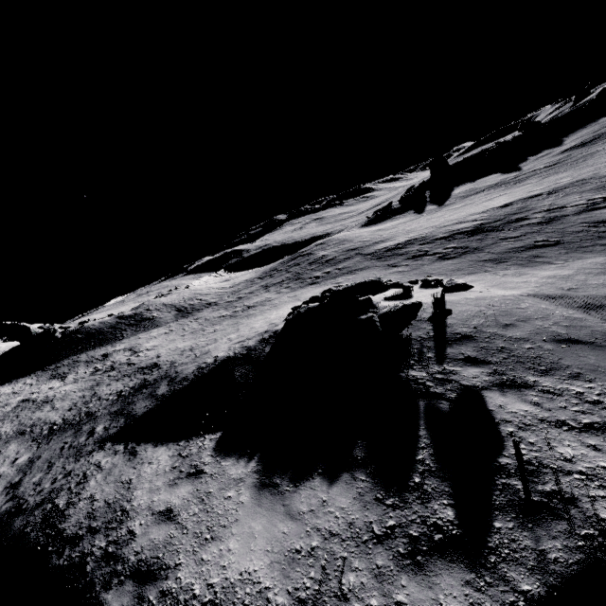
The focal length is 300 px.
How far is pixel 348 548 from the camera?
4.79 m

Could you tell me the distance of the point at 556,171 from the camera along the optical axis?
27.2 metres

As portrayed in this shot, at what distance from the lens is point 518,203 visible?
21141 millimetres

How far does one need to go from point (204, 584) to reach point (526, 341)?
908cm

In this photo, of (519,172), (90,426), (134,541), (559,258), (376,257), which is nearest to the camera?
(134,541)

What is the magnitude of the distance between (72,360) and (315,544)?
3125 centimetres

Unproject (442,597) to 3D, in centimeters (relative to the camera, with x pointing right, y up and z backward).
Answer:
(178, -375, -387)

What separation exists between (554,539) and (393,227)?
29.5 metres

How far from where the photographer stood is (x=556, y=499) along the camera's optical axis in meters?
4.39

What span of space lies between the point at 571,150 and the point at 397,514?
4433 centimetres

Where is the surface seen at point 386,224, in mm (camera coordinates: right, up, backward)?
(10164, 9475, -36750)

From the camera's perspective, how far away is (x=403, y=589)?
4082mm

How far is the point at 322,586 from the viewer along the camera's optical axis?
4.46 meters

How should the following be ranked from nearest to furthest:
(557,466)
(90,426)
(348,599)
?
(348,599) → (557,466) → (90,426)

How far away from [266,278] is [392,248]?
15.0m

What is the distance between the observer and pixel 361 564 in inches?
178

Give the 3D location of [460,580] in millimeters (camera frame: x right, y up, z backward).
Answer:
(2053, -3619, -3945)

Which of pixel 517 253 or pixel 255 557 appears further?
pixel 517 253

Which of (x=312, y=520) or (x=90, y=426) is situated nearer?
(x=312, y=520)

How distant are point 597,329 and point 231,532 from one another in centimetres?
1010

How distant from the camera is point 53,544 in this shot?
696cm

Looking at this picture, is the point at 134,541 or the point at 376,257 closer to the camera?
the point at 134,541

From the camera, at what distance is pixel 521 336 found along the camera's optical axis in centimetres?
841
